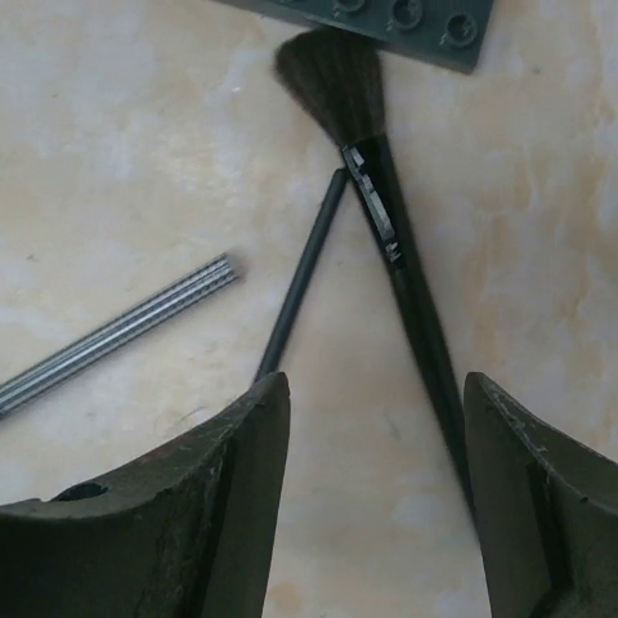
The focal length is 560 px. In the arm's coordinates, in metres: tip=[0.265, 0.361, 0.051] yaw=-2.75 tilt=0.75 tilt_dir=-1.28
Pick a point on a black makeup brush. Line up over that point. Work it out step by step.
Black makeup brush: at (328, 61)
Going straight down, the gripper lands at: (369, 363)
Error right in the picture ≈ -0.013 m
Error up in the picture ≈ 0.090 m
Picture right, in the arm's axes = (cos(yaw), sin(yaw)) = (cos(-2.75), sin(-2.75)) = (-0.924, -0.382)
Picture up, in the arm's axes = (-sin(yaw), cos(yaw)) = (0.382, -0.924)
Move = error right × picture right + error up × picture up = -0.013 × (-0.924, -0.382) + 0.090 × (0.382, -0.924) = (0.046, -0.078) m
Goal = tip + move = (0.265, 0.361) + (0.046, -0.078) = (0.311, 0.283) m
Length of the move = √(0.046² + (-0.078)²) = 0.091 m
Lined up already (within 0.02 m)? 0.091 ≥ 0.02, so no
